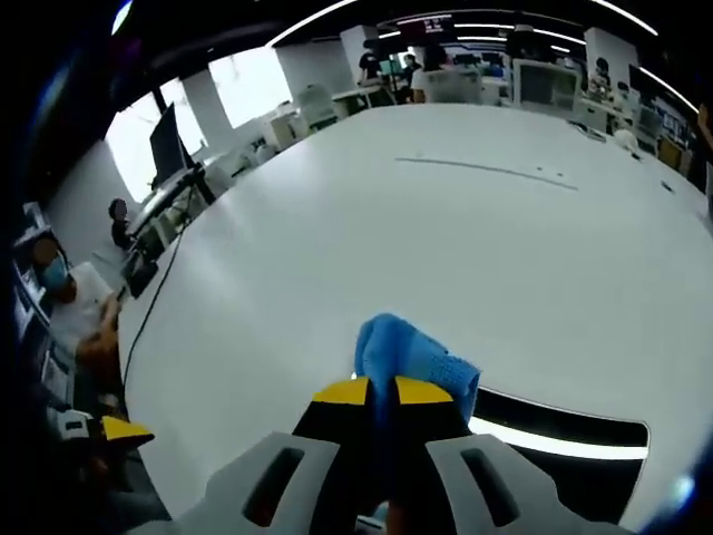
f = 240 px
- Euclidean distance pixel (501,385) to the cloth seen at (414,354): 64 millimetres
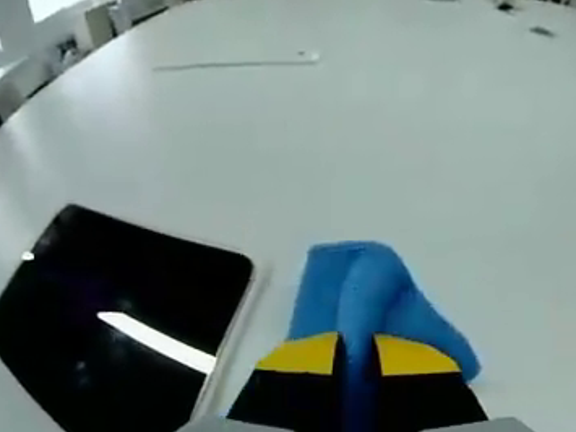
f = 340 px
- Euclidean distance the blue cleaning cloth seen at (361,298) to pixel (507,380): 97 millimetres
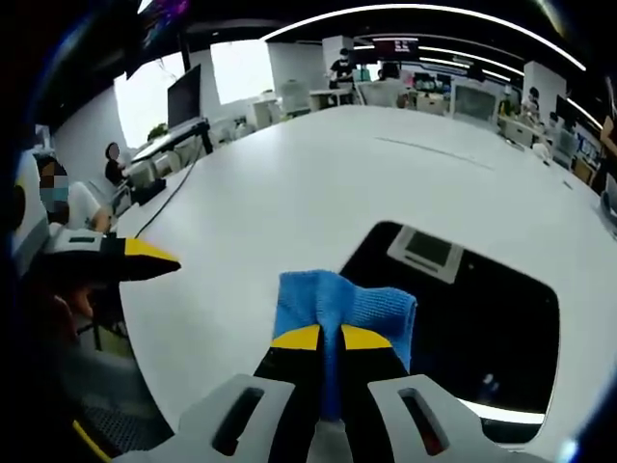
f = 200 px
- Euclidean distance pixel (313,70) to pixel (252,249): 6700 millimetres
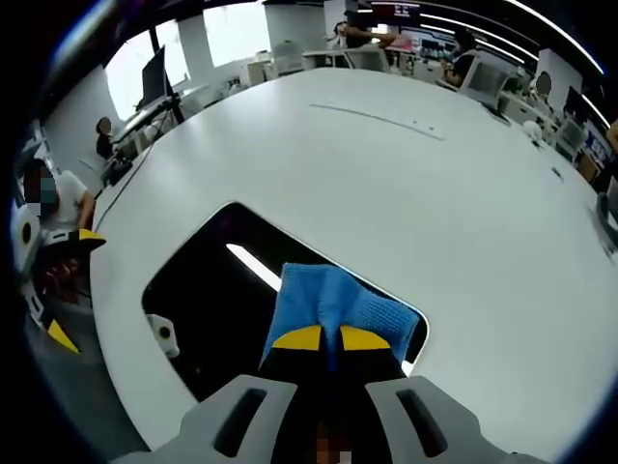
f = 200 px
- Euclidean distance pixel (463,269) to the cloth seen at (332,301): 123 millimetres
